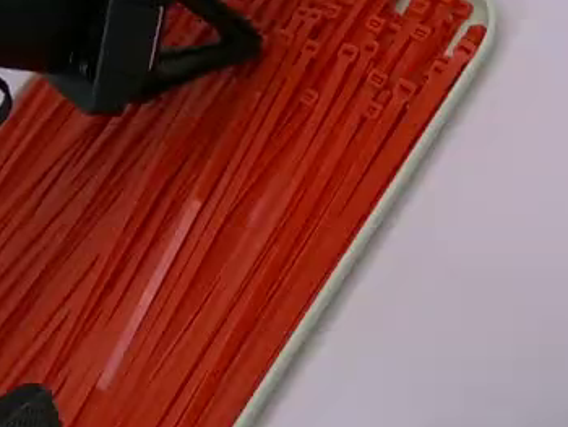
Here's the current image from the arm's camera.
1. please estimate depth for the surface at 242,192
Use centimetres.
31.1
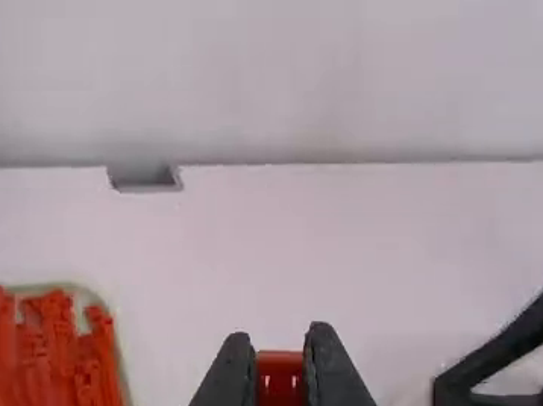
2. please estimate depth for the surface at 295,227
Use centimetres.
56.1
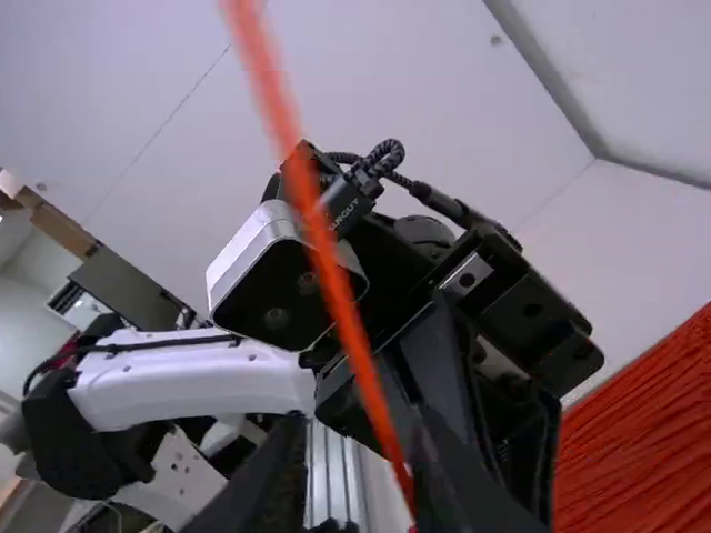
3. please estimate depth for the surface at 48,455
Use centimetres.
32.1
